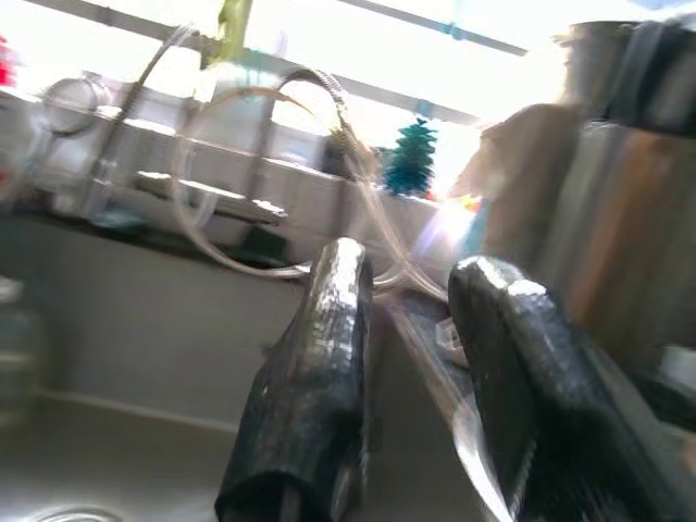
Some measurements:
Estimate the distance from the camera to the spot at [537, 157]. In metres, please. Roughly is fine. About 0.46 meters
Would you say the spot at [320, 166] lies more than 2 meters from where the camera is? No
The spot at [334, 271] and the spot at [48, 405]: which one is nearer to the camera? The spot at [334, 271]
